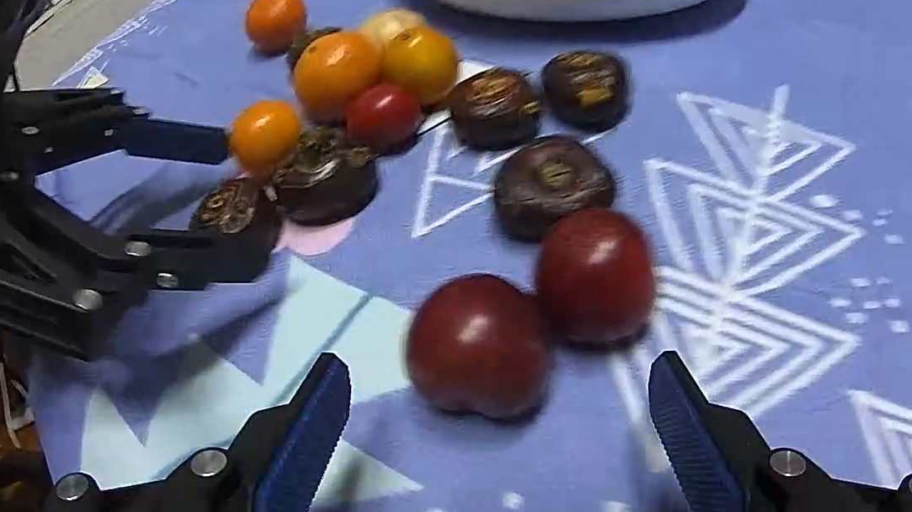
Input: If the camera were centred on the small red fruit at (x=593, y=266) and should pan to centre the orange tomato at (x=342, y=63), which pan direction would be an error, right or left?
Output: Right
Input: Reading the scene left to right like a line of text, which comes first, the orange tomato at (x=342, y=63) or the small red fruit at (x=593, y=266)?
Output: The orange tomato
Input: If a robot cleared objects in order of distance from the camera, nearest first, would the small red fruit at (x=593, y=266) be cleared before the orange tomato at (x=342, y=63)?
Output: Yes
